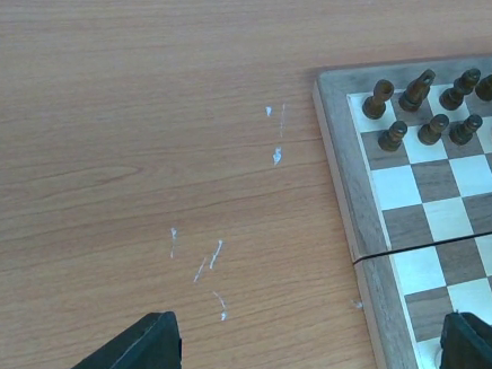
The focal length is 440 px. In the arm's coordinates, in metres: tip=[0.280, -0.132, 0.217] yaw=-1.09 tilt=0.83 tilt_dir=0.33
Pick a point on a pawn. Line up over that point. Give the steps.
Pawn: pixel (392, 138)
Where the gripper would land: (260, 350)
Gap right in the image ≈ 0.083 m
Gap up in the image ≈ 0.138 m
Image right, in the arm's axes = (cos(yaw), sin(yaw)) = (cos(-1.09), sin(-1.09)) = (0.462, -0.887)
Image up, in the arm's axes = (-sin(yaw), cos(yaw)) = (0.887, 0.462)
Move = gap right × image right + gap up × image up = 0.083 × (0.462, -0.887) + 0.138 × (0.887, 0.462) = (0.161, -0.010) m
Target = tip + move = (0.280, -0.132) + (0.161, -0.010) = (0.441, -0.142) m
Distance to move = √(0.161² + (-0.010)²) = 0.161 m
Already lined up (within 0.02 m)? 0.161 ≥ 0.02, so no
